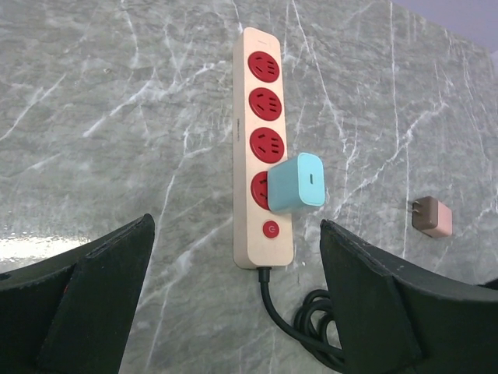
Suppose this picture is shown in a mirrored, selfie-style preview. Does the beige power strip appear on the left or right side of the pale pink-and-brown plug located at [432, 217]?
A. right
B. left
A
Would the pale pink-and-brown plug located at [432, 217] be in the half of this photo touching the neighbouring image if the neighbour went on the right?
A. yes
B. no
A
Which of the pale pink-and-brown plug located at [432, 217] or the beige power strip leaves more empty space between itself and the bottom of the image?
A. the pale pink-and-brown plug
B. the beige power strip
B
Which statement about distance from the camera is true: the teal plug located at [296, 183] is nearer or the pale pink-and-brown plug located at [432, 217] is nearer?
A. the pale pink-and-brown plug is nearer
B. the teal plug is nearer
B
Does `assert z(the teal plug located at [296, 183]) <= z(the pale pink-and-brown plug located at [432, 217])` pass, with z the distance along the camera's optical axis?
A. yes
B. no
A
